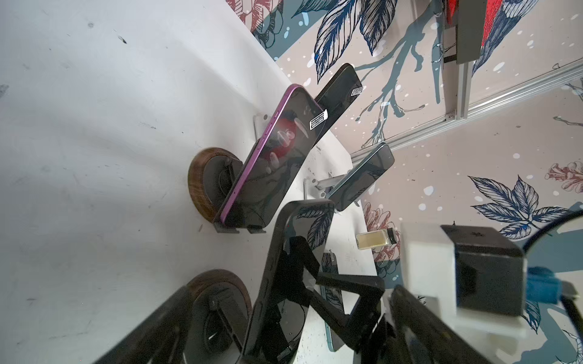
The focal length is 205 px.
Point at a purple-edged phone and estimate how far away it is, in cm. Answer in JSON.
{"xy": [273, 157], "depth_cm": 20.2}
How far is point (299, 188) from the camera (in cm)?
42.4
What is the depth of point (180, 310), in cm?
8.5
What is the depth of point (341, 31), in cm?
51.3
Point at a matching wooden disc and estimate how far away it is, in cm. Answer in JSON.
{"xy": [197, 179], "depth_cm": 21.8}
